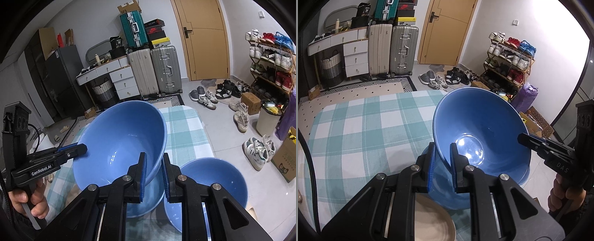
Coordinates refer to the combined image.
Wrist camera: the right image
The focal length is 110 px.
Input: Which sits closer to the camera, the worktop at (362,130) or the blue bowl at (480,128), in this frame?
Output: blue bowl
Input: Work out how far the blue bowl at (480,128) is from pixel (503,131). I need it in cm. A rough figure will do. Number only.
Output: 5
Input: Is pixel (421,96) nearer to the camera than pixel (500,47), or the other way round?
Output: pixel (421,96)
